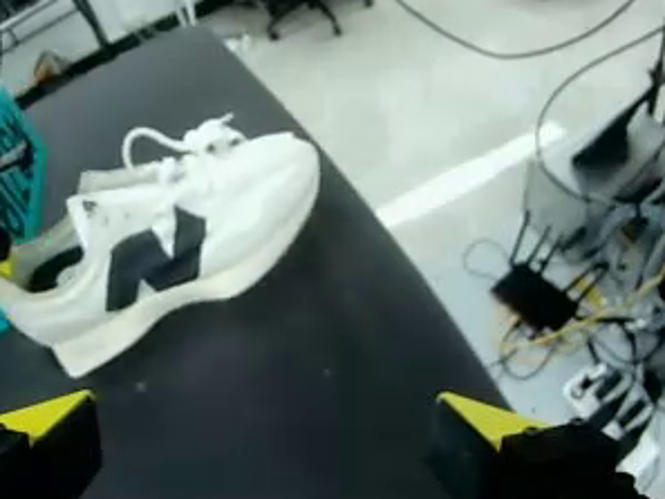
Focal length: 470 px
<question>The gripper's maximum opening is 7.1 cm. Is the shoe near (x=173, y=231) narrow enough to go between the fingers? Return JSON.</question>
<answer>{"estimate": false}</answer>
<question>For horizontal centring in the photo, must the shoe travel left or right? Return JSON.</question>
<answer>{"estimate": "right"}</answer>
